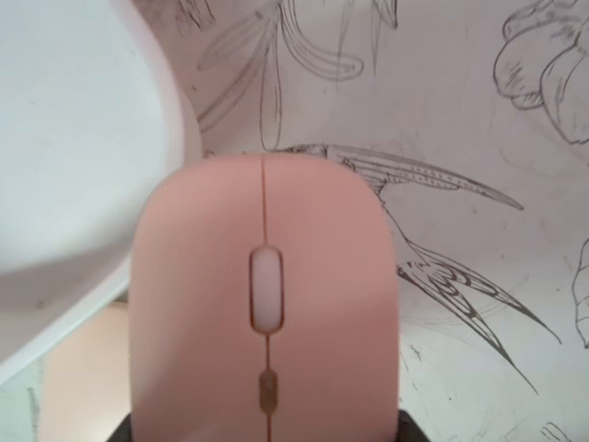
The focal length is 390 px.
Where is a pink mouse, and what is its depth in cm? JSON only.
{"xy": [266, 302], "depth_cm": 7.9}
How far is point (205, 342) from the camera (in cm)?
7.9
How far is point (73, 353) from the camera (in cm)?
18.5
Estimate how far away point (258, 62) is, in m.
0.166
